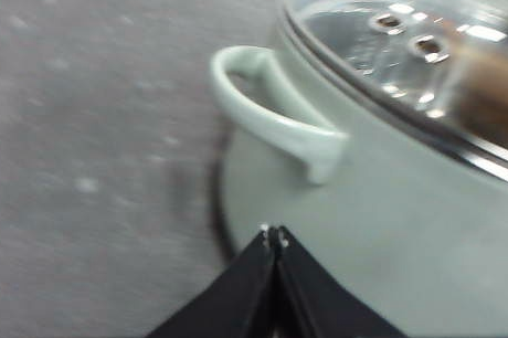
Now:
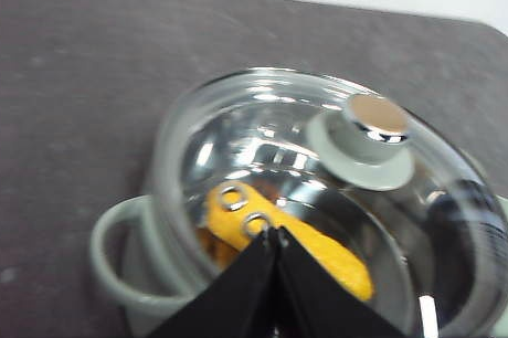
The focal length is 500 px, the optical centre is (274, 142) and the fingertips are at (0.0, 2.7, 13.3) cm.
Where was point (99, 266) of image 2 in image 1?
[226, 89]
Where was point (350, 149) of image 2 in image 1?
out of view
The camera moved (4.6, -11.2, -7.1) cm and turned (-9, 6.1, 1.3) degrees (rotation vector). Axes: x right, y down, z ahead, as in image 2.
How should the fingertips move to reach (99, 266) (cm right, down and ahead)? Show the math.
Match in image 1: (226, 89)
Lens distortion: small
Without the rotation = (226, 89) rotated by (9, -6.1, -1.3) degrees = (167, 8)
Parallax in y = 8 − 266 = -258 px
Pixels from centre = 8 − 142 = -134 px
Depth = (focal length × move down − pixels from centre × move ahead) / parallax = (500 × (-11.2) − (-134) × (-7.1)) / (-258) = (-5600 − 951.4) / (-258) = -6551.4 / (-258) = 25.4 cm
Right of the camera = (x − centre x) × depth / focal length = (99 − 274) × 25.4 / 500 = -8.9 cm
Down from the camera = (y − centre y) × depth / focal length = (266 − 142) × 25.4 / 500 = 6.3 cm
From the fingertips = (right, down, depth) − fingertips = (-8.9, 6.3, 25.4) − (0.0, 2.7, 13.3) = (-8.9, 3.6, 12.1) cm
Between the fingers? no
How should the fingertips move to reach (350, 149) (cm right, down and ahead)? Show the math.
Match in image 1: out of view, so can't triangulate
Depth by eye ≈ 28.7 cm
Right of the camera = (x − centre x) × depth / focal length = (350 − 274) × 28.7 / 500 = 4.4 cm
Down from the camera = (y − centre y) × depth / focal length = (149 − 142) × 28.7 / 500 = 0.4 cm
From the fingertips = (right, down, depth) − fingertips = (4.4, 0.4, 28.7) − (0.0, 2.7, 13.3) = (4.4, -2.3, 15.4) cm
Between the fingers? no
